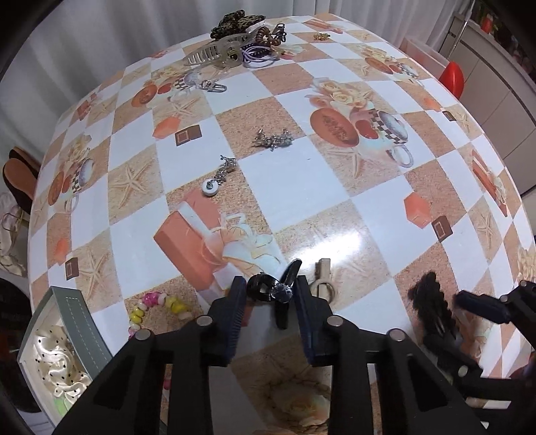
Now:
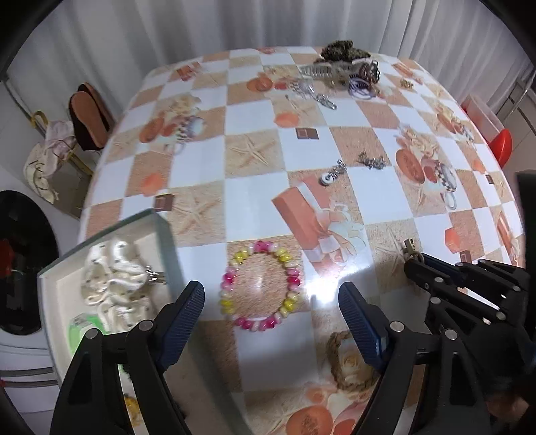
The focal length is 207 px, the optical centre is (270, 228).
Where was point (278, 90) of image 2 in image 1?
[161, 95]
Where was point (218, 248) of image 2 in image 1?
[120, 308]
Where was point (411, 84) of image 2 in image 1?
[327, 35]
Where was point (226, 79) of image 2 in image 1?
[115, 102]
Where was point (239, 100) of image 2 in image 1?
[123, 124]
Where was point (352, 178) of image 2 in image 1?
[246, 172]
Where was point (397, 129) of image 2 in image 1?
[310, 87]
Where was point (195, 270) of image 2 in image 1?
[111, 334]
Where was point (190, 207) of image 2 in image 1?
[91, 267]
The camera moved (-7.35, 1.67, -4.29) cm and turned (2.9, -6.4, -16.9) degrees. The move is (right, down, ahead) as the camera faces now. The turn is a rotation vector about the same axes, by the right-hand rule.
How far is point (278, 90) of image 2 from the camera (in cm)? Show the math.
Same point in image 1: (161, 95)
Lens distortion: too large to triangulate
Estimated depth ≈ 25.9 cm
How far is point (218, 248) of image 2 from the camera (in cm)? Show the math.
Same point in image 1: (120, 308)
Lens distortion: too large to triangulate
Estimated depth ≈ 17.6 cm
